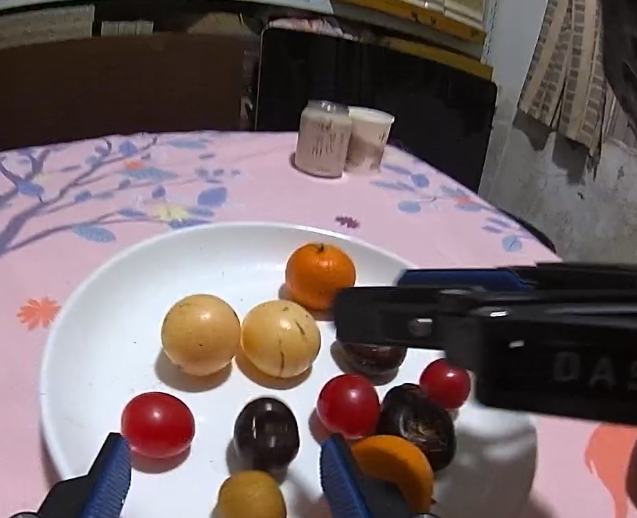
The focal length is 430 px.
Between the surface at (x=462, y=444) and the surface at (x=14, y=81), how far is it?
About 52.7 in.

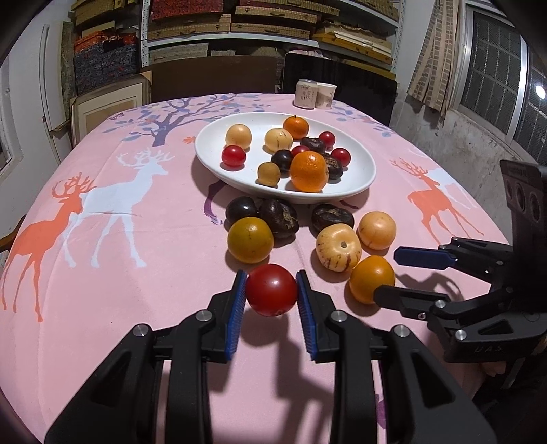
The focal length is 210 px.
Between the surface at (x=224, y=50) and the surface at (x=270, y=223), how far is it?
About 57.5 in.

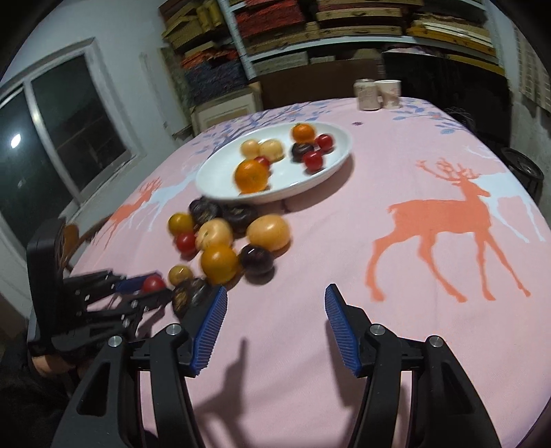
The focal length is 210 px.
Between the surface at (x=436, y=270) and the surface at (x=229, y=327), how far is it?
About 7.2 in.

